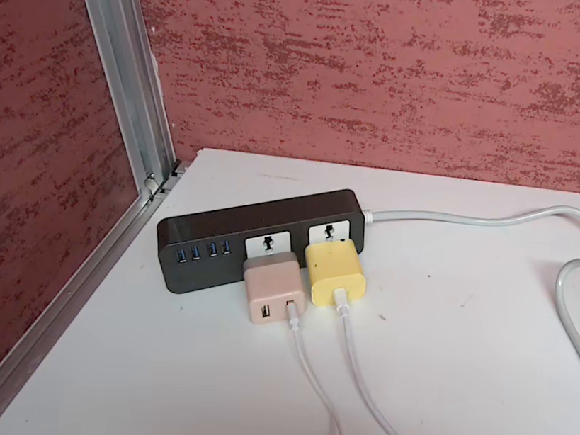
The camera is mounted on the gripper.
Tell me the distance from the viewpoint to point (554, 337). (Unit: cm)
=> approximately 33.9 cm
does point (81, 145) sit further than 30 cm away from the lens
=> yes
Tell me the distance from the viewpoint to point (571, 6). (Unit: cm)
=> approximately 37.4 cm
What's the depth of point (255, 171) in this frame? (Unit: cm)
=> approximately 53.7 cm
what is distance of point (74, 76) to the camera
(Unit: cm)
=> approximately 47.8 cm
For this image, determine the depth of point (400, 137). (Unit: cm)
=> approximately 50.0 cm
